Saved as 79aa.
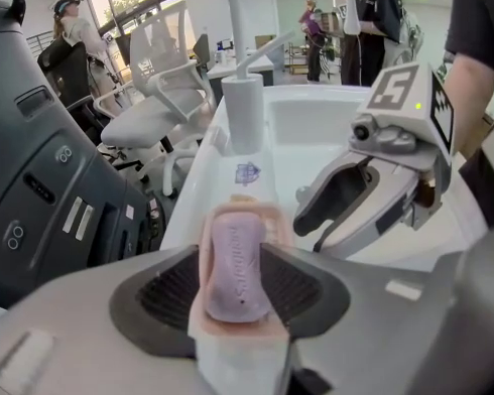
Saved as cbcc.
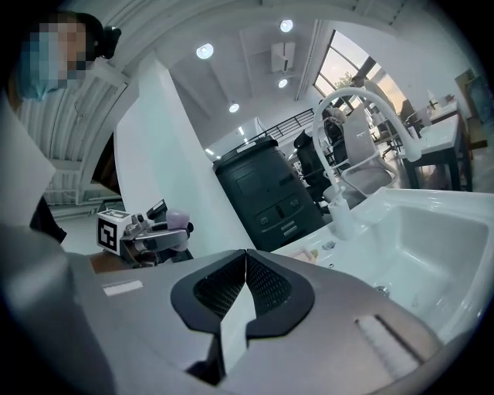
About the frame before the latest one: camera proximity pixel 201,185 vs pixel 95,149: Pixel 201,185
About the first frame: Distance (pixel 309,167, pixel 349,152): 247 mm
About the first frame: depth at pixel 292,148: 429 mm
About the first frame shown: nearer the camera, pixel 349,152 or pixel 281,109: Pixel 349,152
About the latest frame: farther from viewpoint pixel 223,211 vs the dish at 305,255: Pixel 223,211
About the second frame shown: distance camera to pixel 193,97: 3787 mm
